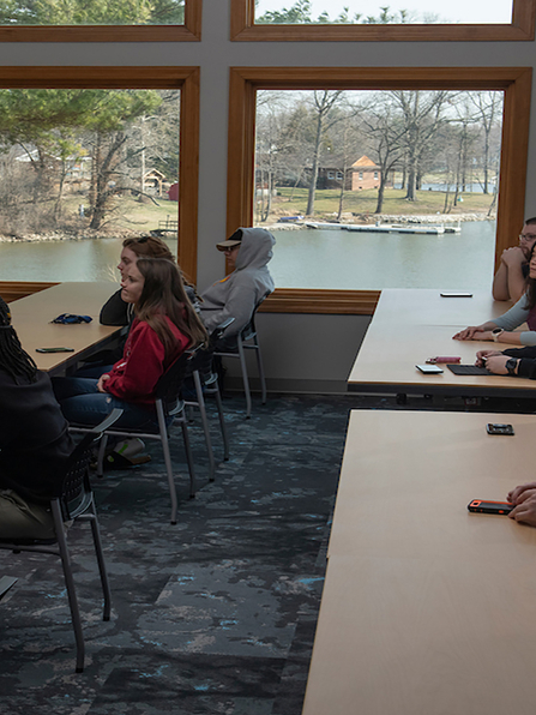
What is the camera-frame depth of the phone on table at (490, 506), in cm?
241.0
